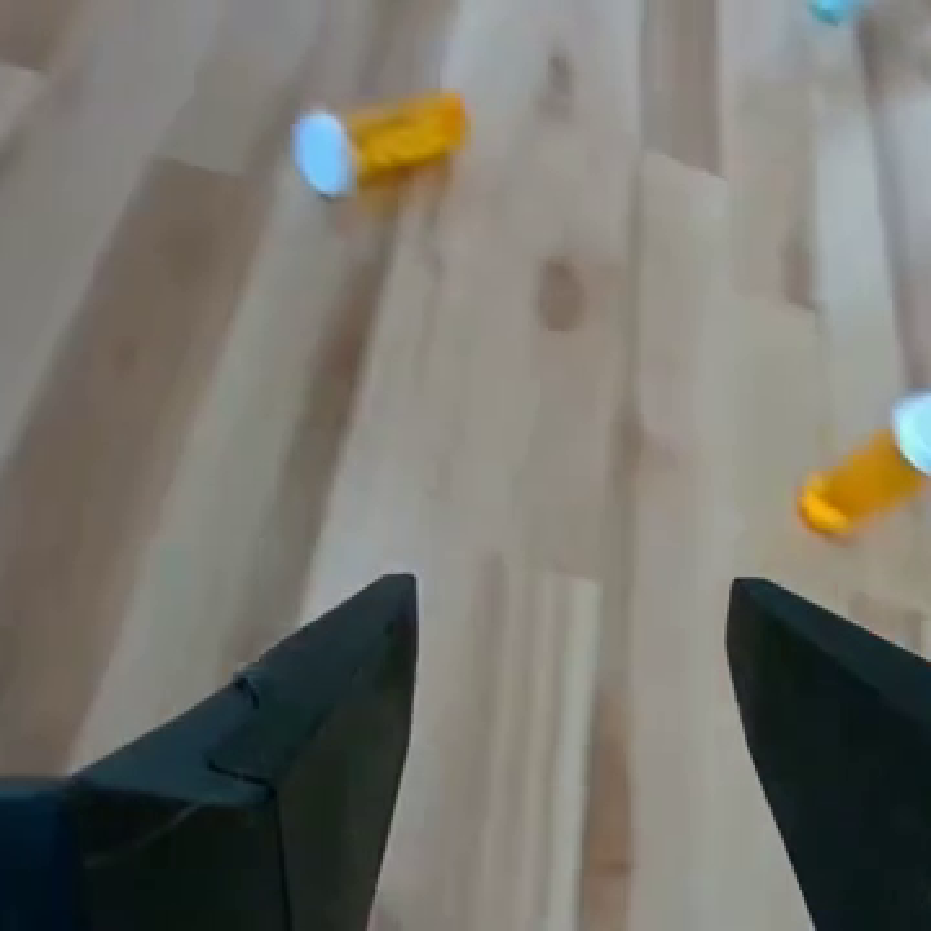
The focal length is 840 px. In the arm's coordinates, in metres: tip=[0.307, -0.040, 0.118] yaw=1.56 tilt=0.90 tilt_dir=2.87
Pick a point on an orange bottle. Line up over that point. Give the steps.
Orange bottle: at (929, 448)
Where the gripper would land: (396, 782)
Error right in the picture ~ 0.147 m
Error up in the picture ~ 0.095 m
Picture right, in the arm's axes = (cos(yaw), sin(yaw)) = (cos(1.56), sin(1.56)) = (0.011, 1.000)
Picture up, in the arm's axes = (-sin(yaw), cos(yaw)) = (-1.000, 0.011)
Move = error right * picture right + error up * picture up = 0.147 * (0.011, 1.000) + 0.095 * (-1.000, 0.011) = (-0.093, 0.148) m
New position = tip + move = (0.307, -0.040) + (-0.093, 0.148) = (0.214, 0.108) m
Length of the move = sqrt((-0.093)**2 + 0.148**2) = 0.175 m
Lined up before the move (within 0.02 m)? 0.175 >= 0.02, so no
